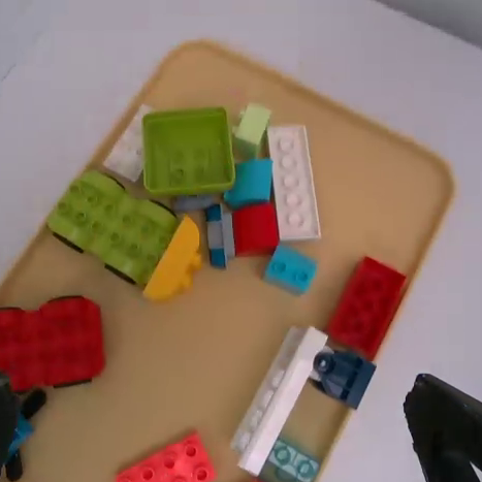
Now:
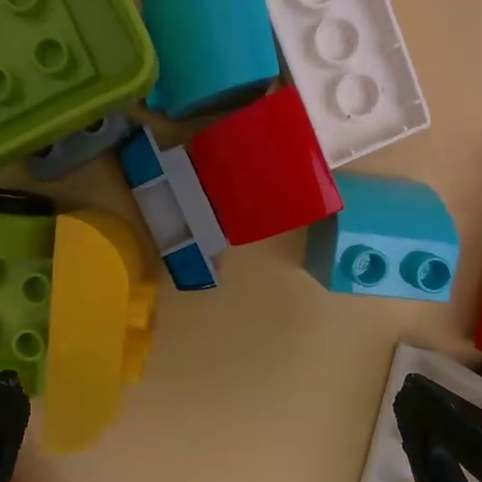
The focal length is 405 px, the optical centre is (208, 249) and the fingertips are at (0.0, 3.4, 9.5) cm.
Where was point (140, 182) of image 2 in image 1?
[211, 220]
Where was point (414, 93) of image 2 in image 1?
[316, 225]
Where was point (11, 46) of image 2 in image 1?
[188, 165]
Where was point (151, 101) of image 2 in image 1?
[225, 197]
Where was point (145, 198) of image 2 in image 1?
[210, 226]
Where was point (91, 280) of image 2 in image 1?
[187, 238]
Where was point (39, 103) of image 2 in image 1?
[189, 183]
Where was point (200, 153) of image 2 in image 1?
[236, 217]
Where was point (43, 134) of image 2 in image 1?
[186, 190]
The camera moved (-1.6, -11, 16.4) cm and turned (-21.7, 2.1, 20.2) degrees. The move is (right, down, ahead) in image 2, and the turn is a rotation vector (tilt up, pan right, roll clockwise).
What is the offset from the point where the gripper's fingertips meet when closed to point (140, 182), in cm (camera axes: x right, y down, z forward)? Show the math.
Same point in image 1: (211, 220)
Lens distortion: small
Without the rotation = (211, 220) rotated by (21.7, -2.1, -20.2) degrees = (156, 60)
Disparity in y = 60 - 182 = -122 px
Pixels from centre = 60 - 249 = -189 px
Depth = (focal length * move down - pixels from centre * move ahead) / disparity = (405 * (-11) - (-189) * 16.4) / (-122) = (-4455 - (-3099.6)) / (-122) = -1355.4 / (-122) = 11.1 cm
Right of the camera = (x - centre x) * depth / focal length = (140 - 208) * 11.1 / 405 = -1.9 cm
Down from the camera = (y - centre y) * depth / focal length = (182 - 249) * 11.1 / 405 = -1.8 cm
From the fingertips = (right, down, depth) - fingertips = (-1.9, -1.8, 11.1) - (0.0, 3.4, 9.5) = (-1.9, -5.2, 1.6) cm
Would the fingertips close on that exact spot? no
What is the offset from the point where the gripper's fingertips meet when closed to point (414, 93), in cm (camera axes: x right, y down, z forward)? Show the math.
Same point in image 1: (316, 225)
Lens distortion: small
Without the rotation = (316, 225) rotated by (21.7, -2.1, -20.2) degrees = (267, 24)
Disparity in x = 267 - 414 = -147 px
Pixels from centre = 267 - 208 = 59 px
Depth = (focal length * move right - pixels from centre * move ahead) / disparity = (405 * (-1.6) - 59 * 16.4) / (-147) = (-648 - 967.6) / (-147) = -1615.6 / (-147) = 11.0 cm
Right of the camera = (x - centre x) * depth / focal length = (414 - 208) * 11.0 / 405 = 5.6 cm
Down from the camera = (y - centre y) * depth / focal length = (93 - 249) * 11.0 / 405 = -4.2 cm
From the fingertips = (right, down, depth) - fingertips = (5.6, -4.2, 11.0) - (0.0, 3.4, 9.5) = (5.6, -7.6, 1.5) cm
Would the fingertips close on that exact spot? no
